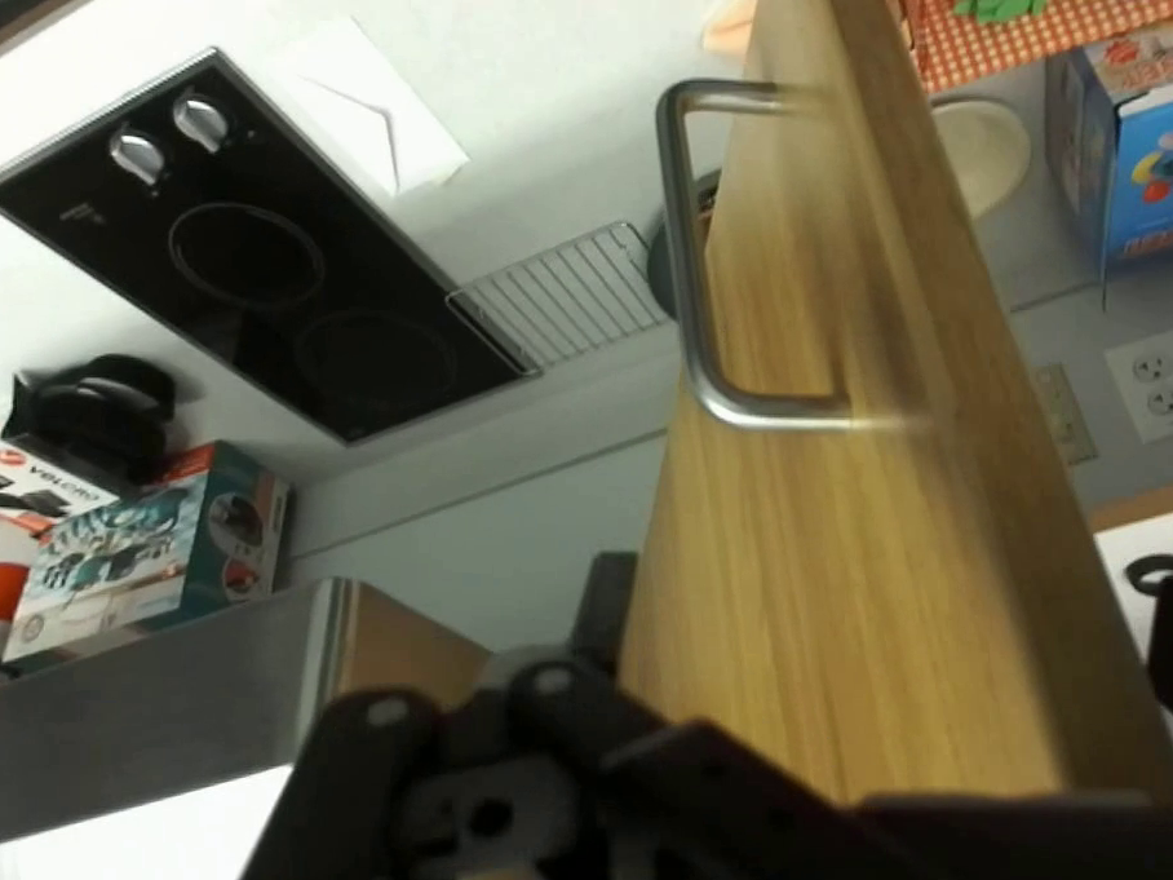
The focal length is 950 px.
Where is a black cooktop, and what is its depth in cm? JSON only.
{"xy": [180, 195], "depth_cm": 89.2}
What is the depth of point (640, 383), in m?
1.158
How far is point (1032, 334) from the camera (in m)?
0.994
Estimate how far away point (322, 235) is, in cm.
95.1
